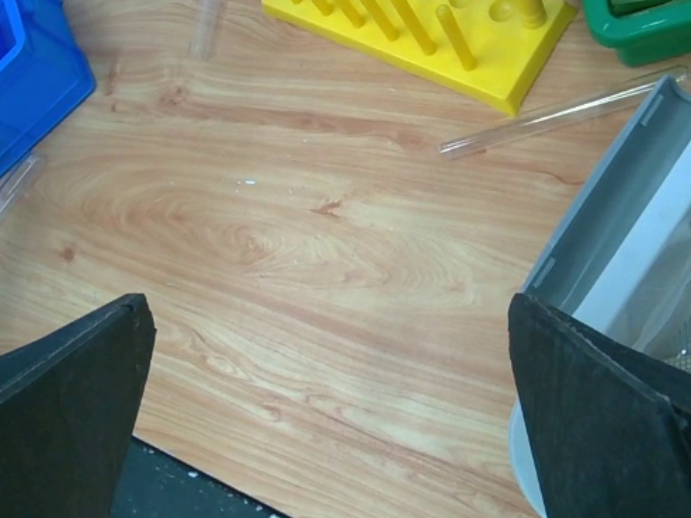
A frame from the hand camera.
The picture puts the surface at (x=549, y=230) at a depth of 360 millimeters.
The estimated depth of the surface at (x=422, y=289) from the camera is 386 millimeters.
The picture puts the surface at (x=344, y=35) at a depth of 436 millimeters.
The estimated depth of the surface at (x=388, y=270) from the camera is 399 millimeters.
Out of the surface at (x=410, y=94) and the surface at (x=476, y=402), the one further from the camera is the surface at (x=410, y=94).
The range from the camera to the surface at (x=91, y=399) is 112 millimeters.
